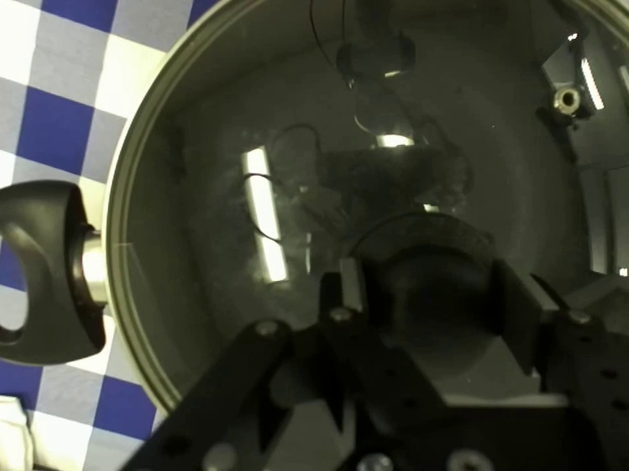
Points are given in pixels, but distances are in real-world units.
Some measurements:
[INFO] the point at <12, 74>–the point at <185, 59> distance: 0.162m
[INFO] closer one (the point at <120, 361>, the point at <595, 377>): the point at <595, 377>
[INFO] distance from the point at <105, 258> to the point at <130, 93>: 0.133m
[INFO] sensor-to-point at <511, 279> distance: 0.149m
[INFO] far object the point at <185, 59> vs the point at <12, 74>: the point at <12, 74>
